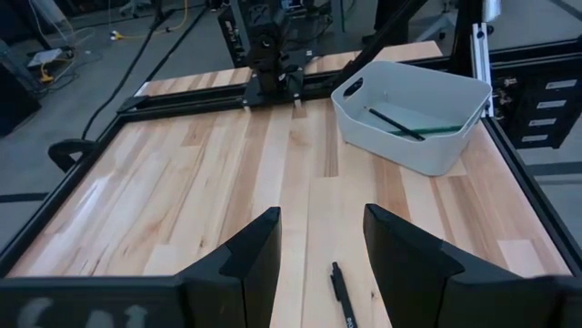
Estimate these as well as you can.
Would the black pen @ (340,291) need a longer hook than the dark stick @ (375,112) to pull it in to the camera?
No
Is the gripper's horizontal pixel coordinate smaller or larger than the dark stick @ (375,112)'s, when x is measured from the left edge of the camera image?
Smaller
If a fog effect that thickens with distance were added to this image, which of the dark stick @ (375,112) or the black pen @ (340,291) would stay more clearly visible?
The black pen
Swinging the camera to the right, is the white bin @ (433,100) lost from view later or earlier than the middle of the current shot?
Later
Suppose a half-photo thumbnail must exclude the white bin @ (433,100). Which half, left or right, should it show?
Left
